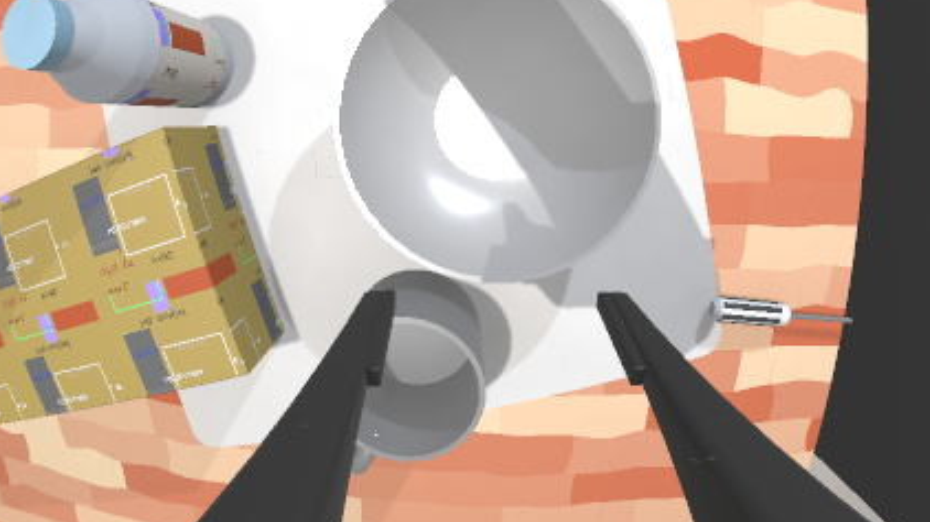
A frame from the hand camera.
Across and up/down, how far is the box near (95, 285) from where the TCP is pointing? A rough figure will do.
8 inches left / 3 inches down
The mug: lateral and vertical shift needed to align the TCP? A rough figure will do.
1 inch left / 6 inches down
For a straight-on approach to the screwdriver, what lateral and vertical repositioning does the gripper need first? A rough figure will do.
7 inches right / 5 inches down
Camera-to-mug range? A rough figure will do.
roughly 14 inches
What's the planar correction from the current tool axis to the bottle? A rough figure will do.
6 inches left / 2 inches up
